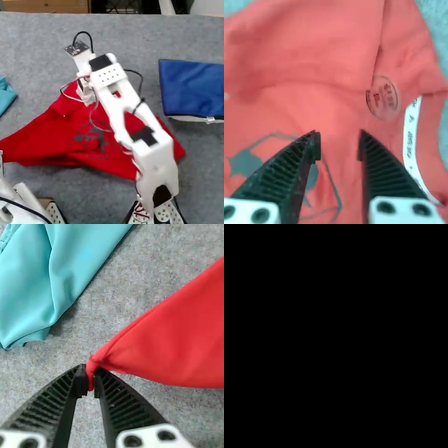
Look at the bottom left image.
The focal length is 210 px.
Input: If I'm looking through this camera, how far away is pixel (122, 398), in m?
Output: 0.100 meters
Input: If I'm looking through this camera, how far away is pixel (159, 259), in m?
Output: 0.191 meters
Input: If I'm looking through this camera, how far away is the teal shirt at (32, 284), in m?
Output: 0.198 meters
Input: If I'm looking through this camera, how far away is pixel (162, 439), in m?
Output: 0.077 meters
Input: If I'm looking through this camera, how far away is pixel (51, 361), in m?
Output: 0.216 meters
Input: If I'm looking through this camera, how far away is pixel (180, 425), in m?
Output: 0.183 meters
